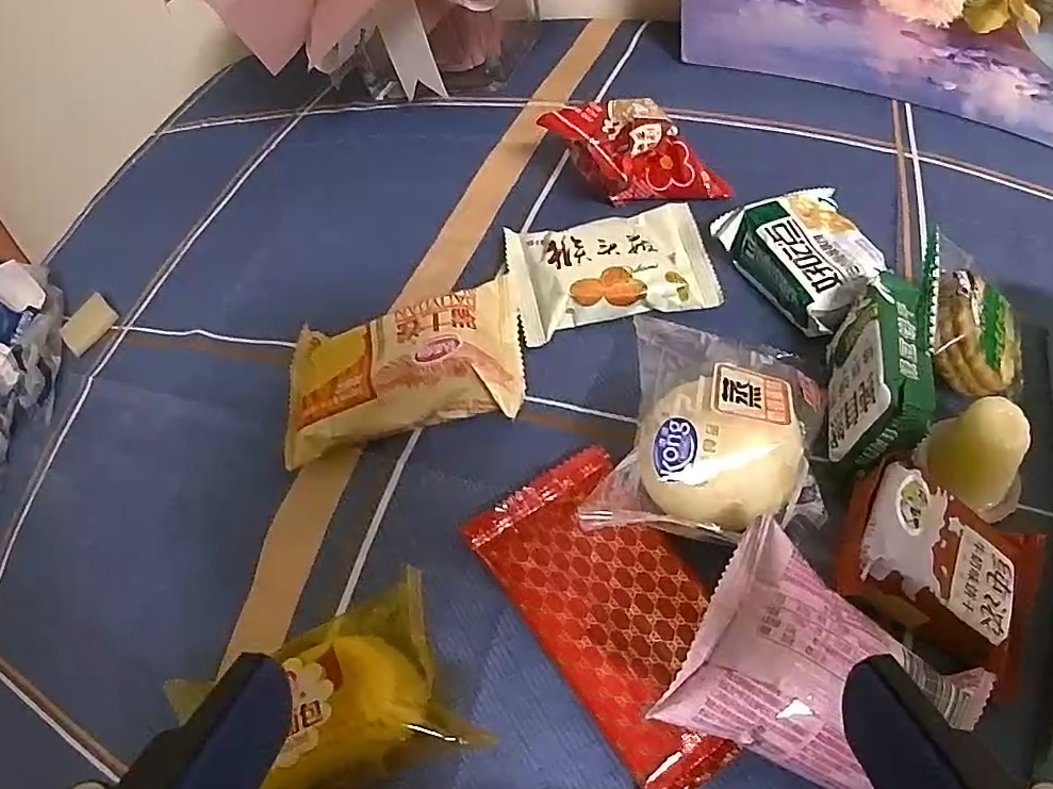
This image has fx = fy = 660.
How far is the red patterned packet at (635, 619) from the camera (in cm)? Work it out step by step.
True size ≈ 5.4 cm
Edge pixels: (560, 671), (695, 579)
Size in pixels = sqrt((695 - 560)^2 + (671 - 579)^2) = 163 px
Distance = focal length * true size / size in pixels = 660 * 5.4 / 163 = 21.9 cm
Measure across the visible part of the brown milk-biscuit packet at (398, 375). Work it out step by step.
True size ≈ 4.7 cm
Edge pixels: (384, 315), (411, 428)
Size in pixels = sqrt((411 - 384)^2 + (428 - 315)^2) = 116 px
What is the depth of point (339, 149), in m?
0.391
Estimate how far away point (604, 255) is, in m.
0.275
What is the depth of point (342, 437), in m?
0.250
